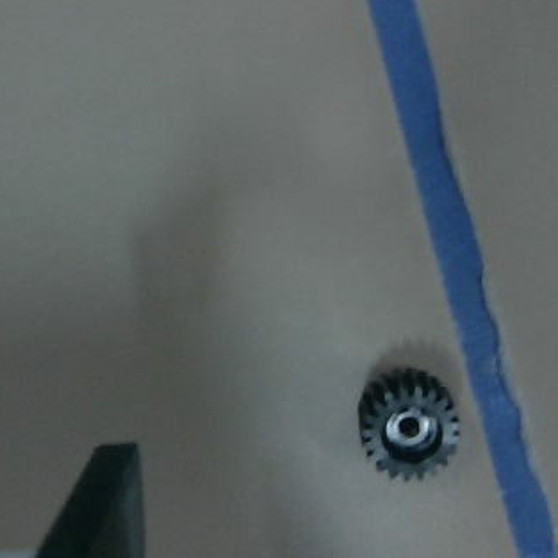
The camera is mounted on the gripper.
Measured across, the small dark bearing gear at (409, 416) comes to 22mm.
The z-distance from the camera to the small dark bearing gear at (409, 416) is 184mm.
